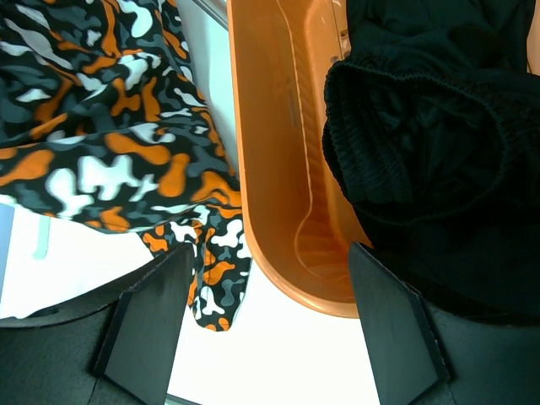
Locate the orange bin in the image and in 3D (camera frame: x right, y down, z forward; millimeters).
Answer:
(270, 170), at (-2, -28, 262)

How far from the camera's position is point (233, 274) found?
0.411m

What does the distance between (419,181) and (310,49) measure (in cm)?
22.4

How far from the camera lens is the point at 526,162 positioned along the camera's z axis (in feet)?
0.584

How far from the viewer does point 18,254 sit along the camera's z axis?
0.683m

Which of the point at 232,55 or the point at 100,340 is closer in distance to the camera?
the point at 100,340

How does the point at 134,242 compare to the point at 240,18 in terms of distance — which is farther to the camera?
the point at 134,242

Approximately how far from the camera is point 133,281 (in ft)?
0.319

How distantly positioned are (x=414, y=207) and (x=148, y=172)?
0.269 meters

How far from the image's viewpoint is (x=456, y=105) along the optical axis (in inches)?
8.63

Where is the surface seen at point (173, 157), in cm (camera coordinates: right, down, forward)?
(-11.2, -5.5, 37.0)

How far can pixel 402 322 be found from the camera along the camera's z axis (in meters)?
0.088

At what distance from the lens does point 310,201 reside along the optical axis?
31.9cm

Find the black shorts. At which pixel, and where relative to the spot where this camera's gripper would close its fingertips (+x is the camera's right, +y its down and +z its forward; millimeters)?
[439, 144], offset (128, -66, 101)

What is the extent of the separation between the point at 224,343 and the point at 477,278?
329mm

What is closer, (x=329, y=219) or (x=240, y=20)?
(x=240, y=20)

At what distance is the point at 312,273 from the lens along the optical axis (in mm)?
220

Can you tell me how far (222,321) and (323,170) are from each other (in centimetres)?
22.3

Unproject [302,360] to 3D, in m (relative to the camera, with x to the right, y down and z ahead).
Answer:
(0.032, 0.169, 0.360)
